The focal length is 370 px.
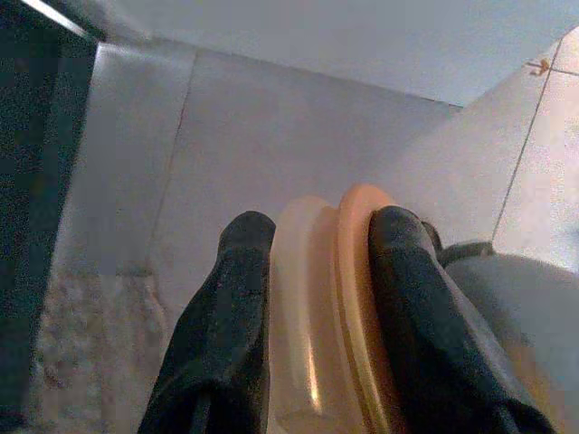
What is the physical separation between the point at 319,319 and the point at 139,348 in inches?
28.04

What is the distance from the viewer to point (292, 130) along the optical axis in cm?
62.8

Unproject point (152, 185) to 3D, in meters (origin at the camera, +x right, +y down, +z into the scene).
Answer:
(-0.255, -0.053, 0.668)

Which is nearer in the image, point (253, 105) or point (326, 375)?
point (326, 375)

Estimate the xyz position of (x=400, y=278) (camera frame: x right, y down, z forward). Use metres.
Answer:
(0.019, 0.011, 0.067)

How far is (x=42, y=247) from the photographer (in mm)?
675

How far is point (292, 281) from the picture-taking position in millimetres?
74

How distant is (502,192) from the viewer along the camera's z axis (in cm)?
59.1

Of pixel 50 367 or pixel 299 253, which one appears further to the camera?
pixel 50 367

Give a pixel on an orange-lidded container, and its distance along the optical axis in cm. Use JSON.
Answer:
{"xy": [329, 316], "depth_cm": 7.1}

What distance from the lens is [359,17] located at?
0.379 metres

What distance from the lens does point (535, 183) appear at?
0.584 metres

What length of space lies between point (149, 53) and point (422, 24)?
496mm

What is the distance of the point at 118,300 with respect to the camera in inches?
26.79

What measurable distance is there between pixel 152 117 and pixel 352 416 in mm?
687

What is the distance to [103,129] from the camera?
26.47 inches

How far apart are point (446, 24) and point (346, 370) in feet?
1.213
